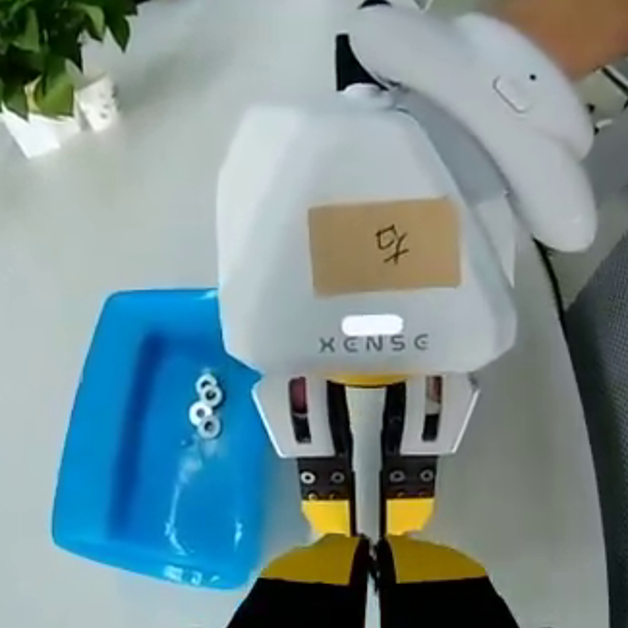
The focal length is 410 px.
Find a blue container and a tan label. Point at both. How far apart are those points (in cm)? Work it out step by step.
Blue container: pixel (157, 501), depth ≈ 22.1 cm
Tan label: pixel (397, 244), depth ≈ 6.4 cm
Offset in the image plane ≈ 17.7 cm
Depth offset = 22.1 - 6.4 = 15.7 cm
Straight-line distance = √(offset in the image plane² + depth offset²) = √(17.7² + 15.7²) = 23.7 cm
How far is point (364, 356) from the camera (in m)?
0.069
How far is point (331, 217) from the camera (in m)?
0.063
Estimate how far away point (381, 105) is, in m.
0.069
